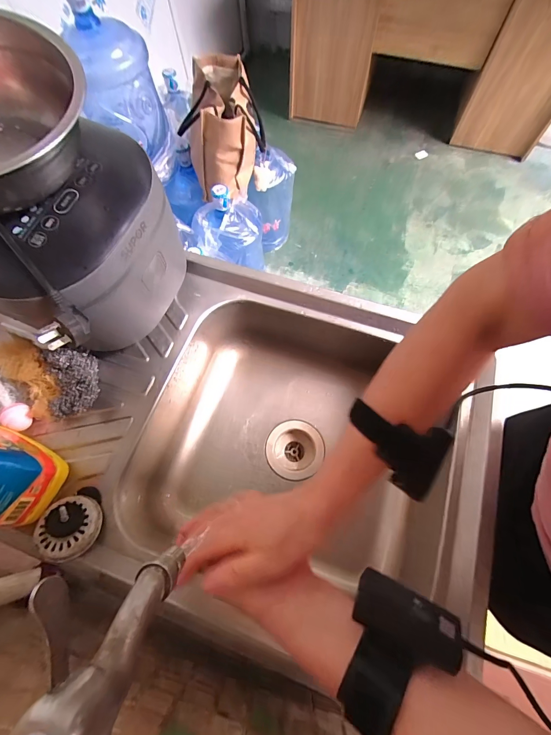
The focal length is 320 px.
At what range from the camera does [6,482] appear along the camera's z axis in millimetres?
341

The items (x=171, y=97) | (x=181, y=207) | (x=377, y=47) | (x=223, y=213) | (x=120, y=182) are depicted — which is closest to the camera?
(x=120, y=182)

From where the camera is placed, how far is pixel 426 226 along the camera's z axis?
1.622 m

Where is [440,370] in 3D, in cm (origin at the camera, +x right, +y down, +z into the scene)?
(12.9, 0.3, 25.1)

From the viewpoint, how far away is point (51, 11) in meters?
1.070

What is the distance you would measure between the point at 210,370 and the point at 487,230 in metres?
1.683

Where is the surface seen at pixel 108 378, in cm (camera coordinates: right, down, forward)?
(-26.3, 1.7, 50.1)

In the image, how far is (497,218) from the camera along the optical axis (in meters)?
1.595

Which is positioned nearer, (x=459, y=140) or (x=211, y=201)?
(x=211, y=201)

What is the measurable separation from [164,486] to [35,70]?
0.557m

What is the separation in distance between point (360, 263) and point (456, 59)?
4.539ft

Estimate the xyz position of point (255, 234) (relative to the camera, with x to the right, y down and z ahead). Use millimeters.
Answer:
(-69, -472, 1133)

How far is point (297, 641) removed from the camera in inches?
9.57

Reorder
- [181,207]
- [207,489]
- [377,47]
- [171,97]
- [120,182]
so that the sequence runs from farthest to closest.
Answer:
1. [377,47]
2. [171,97]
3. [181,207]
4. [207,489]
5. [120,182]

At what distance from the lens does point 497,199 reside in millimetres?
1632

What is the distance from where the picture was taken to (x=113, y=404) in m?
0.484

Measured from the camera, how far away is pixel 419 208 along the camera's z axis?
63.78 inches

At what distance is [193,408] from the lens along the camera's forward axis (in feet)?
1.979

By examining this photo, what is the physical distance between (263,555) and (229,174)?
3.899 ft

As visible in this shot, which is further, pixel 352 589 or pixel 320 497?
pixel 352 589

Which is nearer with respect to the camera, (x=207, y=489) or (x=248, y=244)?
(x=207, y=489)

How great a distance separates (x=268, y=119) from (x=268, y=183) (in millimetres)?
1064

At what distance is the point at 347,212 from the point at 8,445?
1757mm
